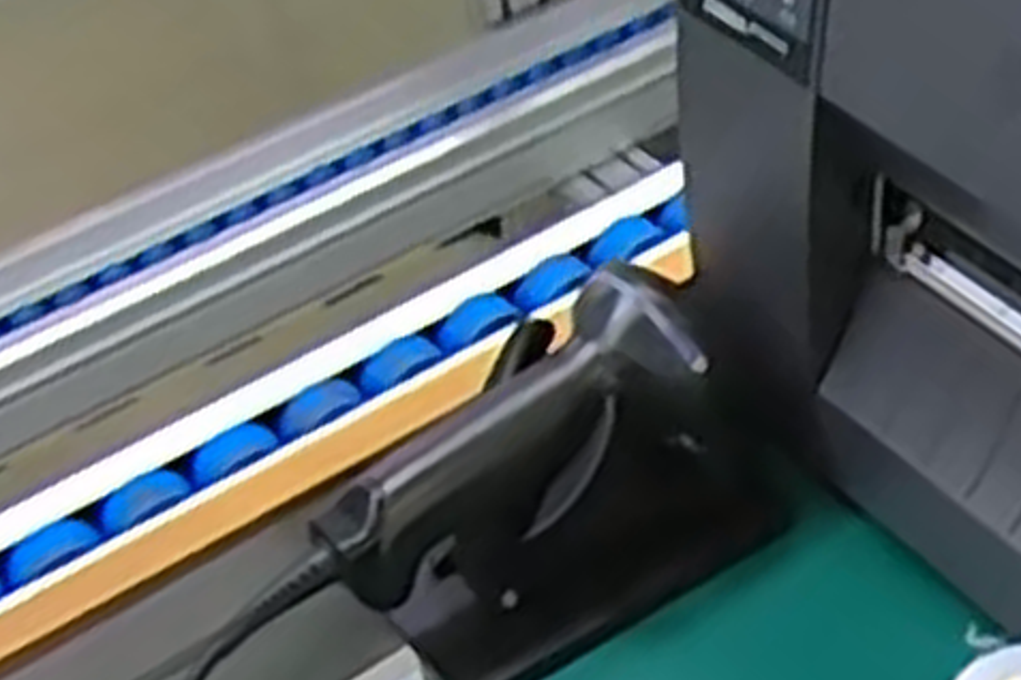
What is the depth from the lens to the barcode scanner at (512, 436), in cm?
56.2
